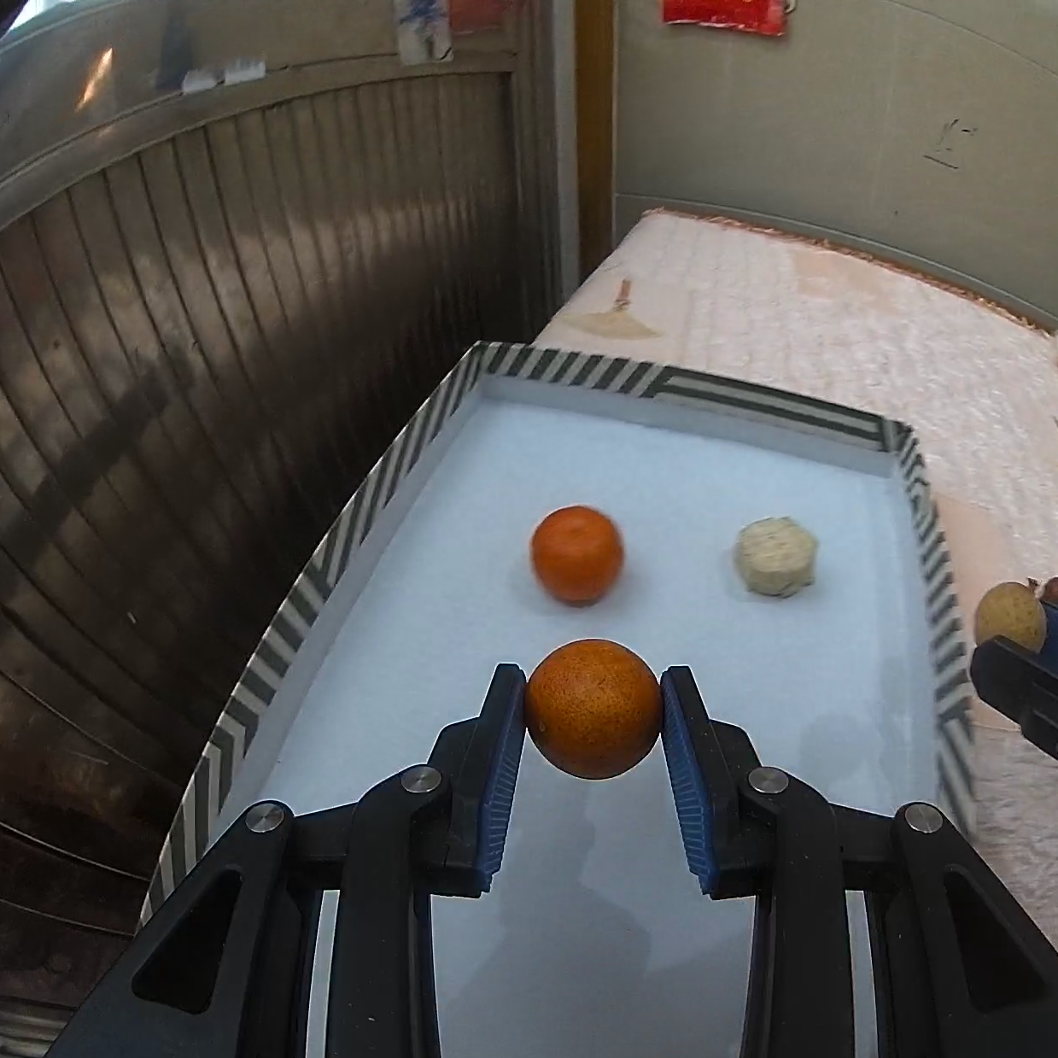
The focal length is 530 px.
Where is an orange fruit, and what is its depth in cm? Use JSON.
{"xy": [594, 703], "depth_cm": 10.6}
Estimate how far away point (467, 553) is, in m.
0.21
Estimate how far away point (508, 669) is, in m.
0.12
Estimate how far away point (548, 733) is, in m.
0.11
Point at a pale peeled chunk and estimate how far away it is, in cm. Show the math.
Location: (774, 552)
Endpoints: (776, 517), (776, 595)
Apparent size = 595 − 517 = 78 px
True size ≈ 3.0 cm
Distance from the camera = focal length × true size / apparent size = 530 × 3.0 / 78 = 20.4 cm
